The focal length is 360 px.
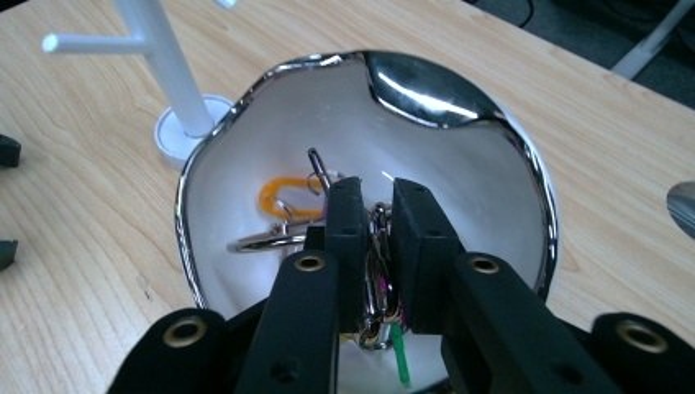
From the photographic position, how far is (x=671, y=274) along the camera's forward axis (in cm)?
19.9

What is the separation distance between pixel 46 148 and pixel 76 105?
0.041 metres

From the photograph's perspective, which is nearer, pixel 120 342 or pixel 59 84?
pixel 120 342

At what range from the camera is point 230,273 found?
141 mm

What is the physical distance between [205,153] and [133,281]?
0.370 ft

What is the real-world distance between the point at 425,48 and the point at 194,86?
18.9 centimetres

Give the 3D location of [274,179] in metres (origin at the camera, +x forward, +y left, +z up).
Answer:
(0.180, 0.036, 0.008)

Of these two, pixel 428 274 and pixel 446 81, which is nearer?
pixel 428 274

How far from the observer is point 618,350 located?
0.053m

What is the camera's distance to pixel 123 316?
19.1 centimetres

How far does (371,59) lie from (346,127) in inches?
1.92

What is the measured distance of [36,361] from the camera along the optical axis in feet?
0.593

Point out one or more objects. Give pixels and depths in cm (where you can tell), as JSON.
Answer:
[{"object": "white bowl", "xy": [458, 155], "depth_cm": 14.0}, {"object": "larger steel ring", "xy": [268, 242]}, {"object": "white stand", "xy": [168, 56], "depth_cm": 18.3}]

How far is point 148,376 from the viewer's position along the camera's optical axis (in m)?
0.050

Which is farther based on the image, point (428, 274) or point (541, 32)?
point (541, 32)

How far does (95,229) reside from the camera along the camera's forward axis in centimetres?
21.8

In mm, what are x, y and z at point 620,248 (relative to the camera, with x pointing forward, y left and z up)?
(207, -160, -31)

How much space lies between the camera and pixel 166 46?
180 millimetres
